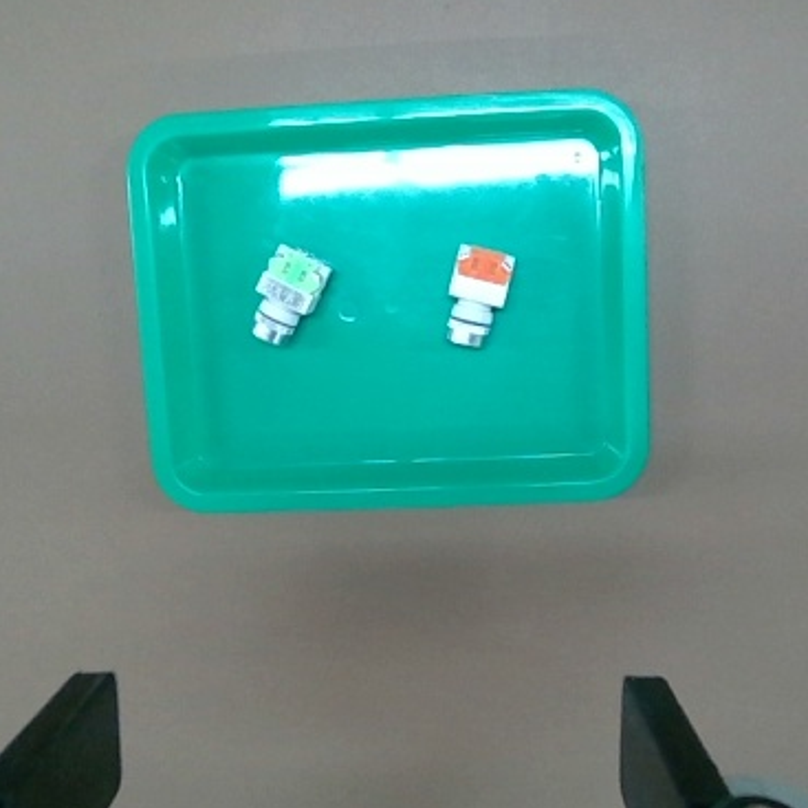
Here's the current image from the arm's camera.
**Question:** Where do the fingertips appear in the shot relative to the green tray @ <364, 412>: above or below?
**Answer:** Below.

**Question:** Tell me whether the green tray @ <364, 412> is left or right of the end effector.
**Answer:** left

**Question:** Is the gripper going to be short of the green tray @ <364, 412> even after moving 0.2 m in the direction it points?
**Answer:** Yes.

